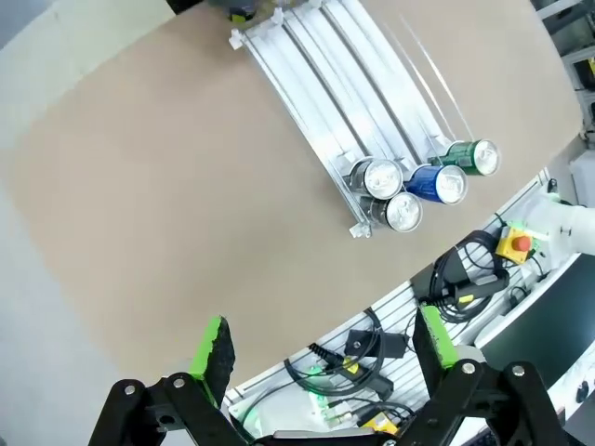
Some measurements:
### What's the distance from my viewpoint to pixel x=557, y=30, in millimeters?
1336 millimeters

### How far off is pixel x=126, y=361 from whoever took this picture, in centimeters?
51.8 centimeters

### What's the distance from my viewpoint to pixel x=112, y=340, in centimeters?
51.0 centimeters

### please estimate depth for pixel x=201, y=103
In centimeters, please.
48.3 centimeters

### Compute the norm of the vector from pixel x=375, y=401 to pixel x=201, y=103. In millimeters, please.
756 millimeters

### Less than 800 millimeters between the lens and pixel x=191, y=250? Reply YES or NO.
YES

